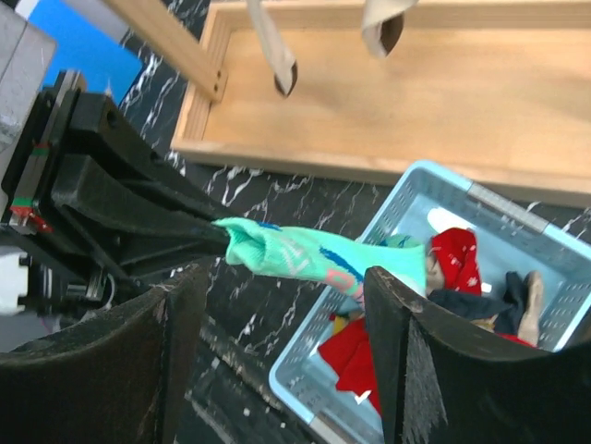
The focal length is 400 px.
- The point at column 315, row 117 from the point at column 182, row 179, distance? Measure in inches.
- 15 inches.
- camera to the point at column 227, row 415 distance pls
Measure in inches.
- 21 inches.
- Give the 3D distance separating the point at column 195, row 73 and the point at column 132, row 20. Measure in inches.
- 5 inches.
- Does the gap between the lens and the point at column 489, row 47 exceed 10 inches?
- Yep.
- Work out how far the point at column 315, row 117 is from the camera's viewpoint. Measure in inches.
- 22 inches.
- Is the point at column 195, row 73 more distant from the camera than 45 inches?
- Nope.
